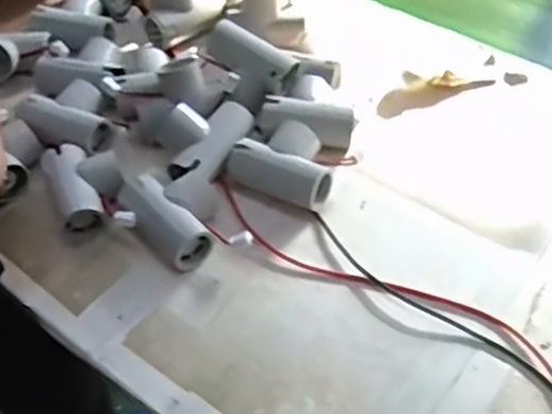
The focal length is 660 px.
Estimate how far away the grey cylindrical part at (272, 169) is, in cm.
49.4
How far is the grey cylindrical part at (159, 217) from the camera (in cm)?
46.8
